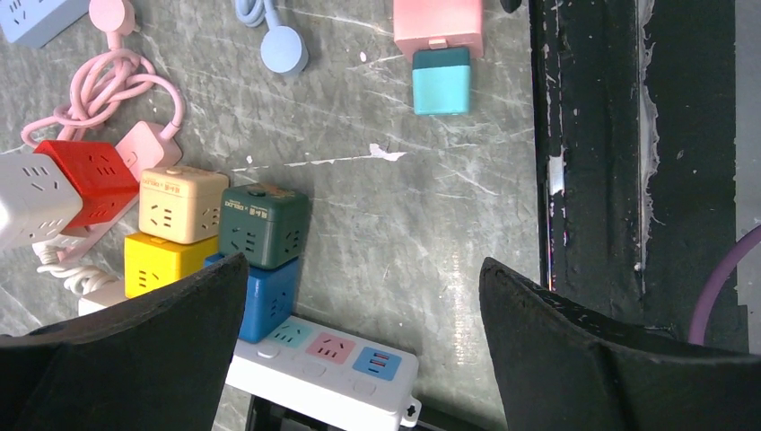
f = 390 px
Once the image is turned upside down by a half-turn rotation, is the yellow cube at pixel (162, 260) on the left or right of the teal plug?
Right.
Is the yellow cube at pixel (162, 260)'s center x pixel coordinate less than the teal plug's?
Yes.
